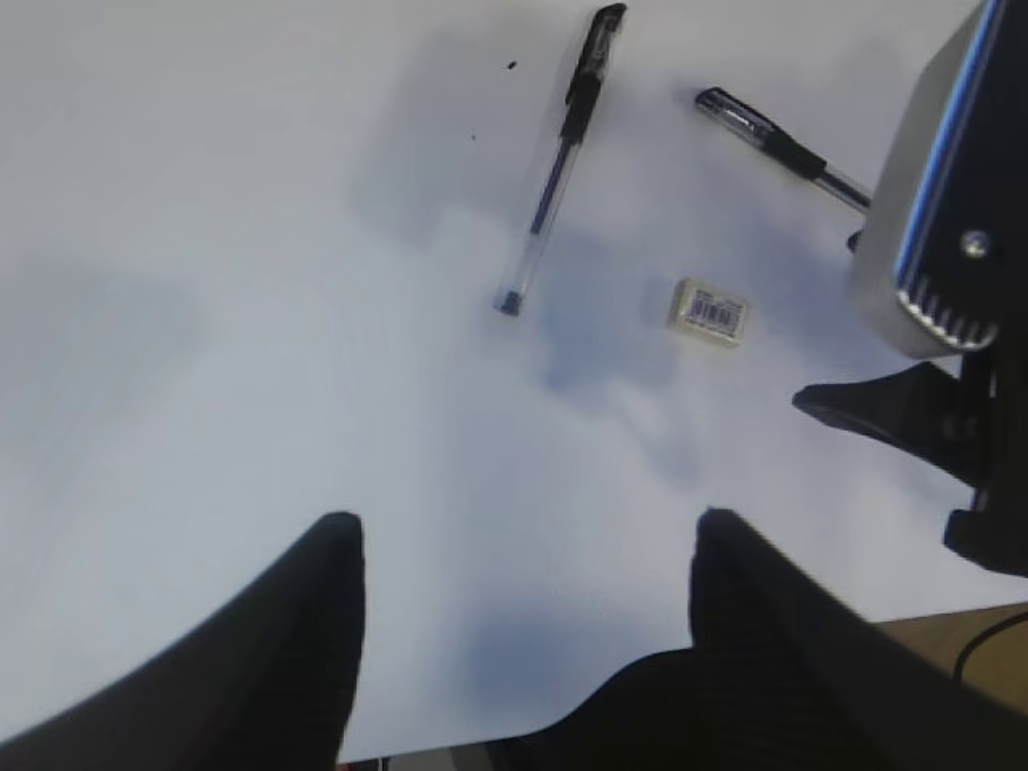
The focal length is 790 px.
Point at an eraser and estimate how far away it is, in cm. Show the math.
Location: (709, 305)
Edge pixels: (672, 299), (744, 325)
Size in pixels = √((744 - 672)² + (325 - 299)²) = 77 px
True size ≈ 3.5 cm
Distance from the camera = focal length · true size / size in pixels = 790 · 3.5 / 77 = 35.9 cm
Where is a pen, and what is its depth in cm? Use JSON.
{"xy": [561, 163], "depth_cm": 34.9}
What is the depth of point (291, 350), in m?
0.32
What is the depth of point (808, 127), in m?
0.38
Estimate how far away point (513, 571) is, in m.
0.33
